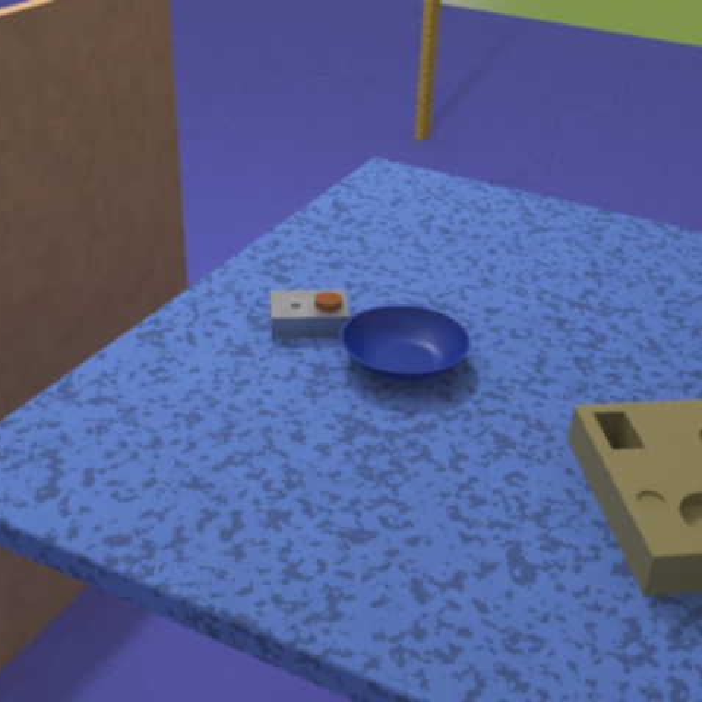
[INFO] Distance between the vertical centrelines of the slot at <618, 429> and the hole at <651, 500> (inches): 4 inches
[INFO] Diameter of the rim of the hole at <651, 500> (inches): 1 inch
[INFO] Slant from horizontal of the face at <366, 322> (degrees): 52 degrees
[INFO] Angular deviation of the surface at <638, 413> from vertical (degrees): 90 degrees
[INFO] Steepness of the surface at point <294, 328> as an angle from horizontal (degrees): 90 degrees
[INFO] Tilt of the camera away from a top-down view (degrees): 58 degrees
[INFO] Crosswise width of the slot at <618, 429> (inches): 1 inch
